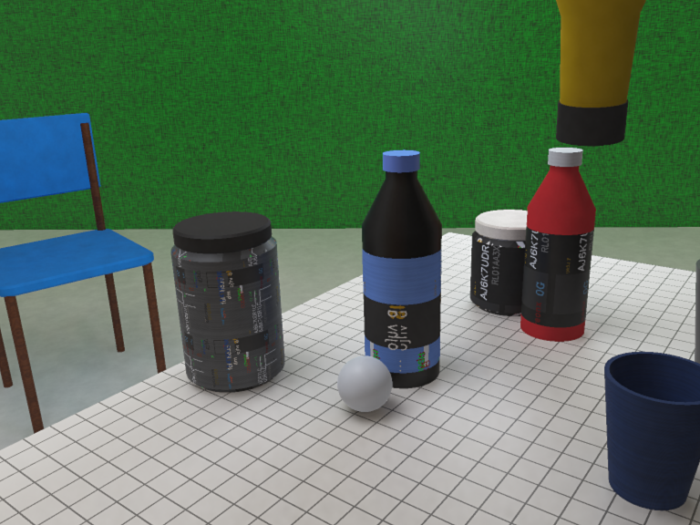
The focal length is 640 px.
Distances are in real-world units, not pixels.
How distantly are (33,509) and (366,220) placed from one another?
1.036 ft

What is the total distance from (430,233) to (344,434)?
0.170 m

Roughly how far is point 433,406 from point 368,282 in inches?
4.49

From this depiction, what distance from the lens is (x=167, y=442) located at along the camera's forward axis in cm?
48.1

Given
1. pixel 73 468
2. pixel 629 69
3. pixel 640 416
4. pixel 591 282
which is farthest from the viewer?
pixel 591 282

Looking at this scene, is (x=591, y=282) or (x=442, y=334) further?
(x=591, y=282)

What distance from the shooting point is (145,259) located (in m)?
1.886

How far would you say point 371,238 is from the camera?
0.517 m

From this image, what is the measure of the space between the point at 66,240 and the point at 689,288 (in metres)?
1.874

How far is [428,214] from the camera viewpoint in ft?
1.688

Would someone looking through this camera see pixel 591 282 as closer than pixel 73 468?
No

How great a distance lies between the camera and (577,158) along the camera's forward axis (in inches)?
22.99

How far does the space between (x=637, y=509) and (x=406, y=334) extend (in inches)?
8.23

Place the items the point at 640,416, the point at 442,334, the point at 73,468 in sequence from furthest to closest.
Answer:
the point at 442,334 > the point at 73,468 > the point at 640,416

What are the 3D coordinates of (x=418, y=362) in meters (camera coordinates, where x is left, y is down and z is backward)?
(-0.058, 0.085, -0.541)

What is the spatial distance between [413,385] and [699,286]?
251mm

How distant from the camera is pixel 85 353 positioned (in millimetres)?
2319

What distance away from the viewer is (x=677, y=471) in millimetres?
383

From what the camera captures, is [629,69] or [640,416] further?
[640,416]

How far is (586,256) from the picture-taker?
0.602 metres

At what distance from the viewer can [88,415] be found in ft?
1.711

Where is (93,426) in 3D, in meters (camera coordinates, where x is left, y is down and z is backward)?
(0.204, 0.130, -0.506)

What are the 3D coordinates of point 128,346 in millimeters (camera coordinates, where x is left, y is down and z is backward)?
(823, 313, -2359)
